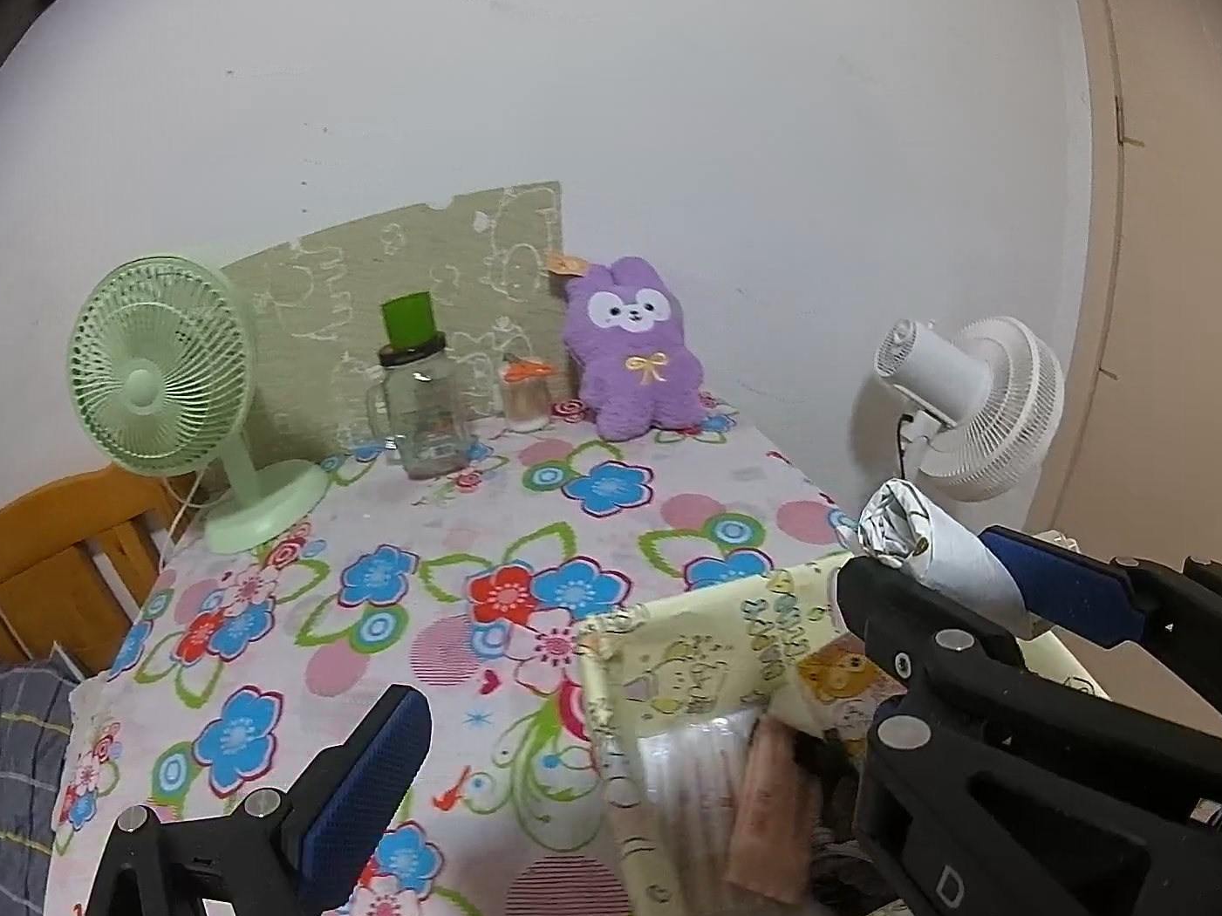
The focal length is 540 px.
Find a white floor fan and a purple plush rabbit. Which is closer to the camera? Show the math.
White floor fan: at (983, 390), depth ≈ 60.9 cm
Purple plush rabbit: at (624, 335), depth ≈ 53.3 cm
Comparison: 53.3 < 60.9
Answer: purple plush rabbit
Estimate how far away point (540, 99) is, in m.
0.447
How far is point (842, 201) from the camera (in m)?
0.611
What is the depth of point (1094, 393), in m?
0.805
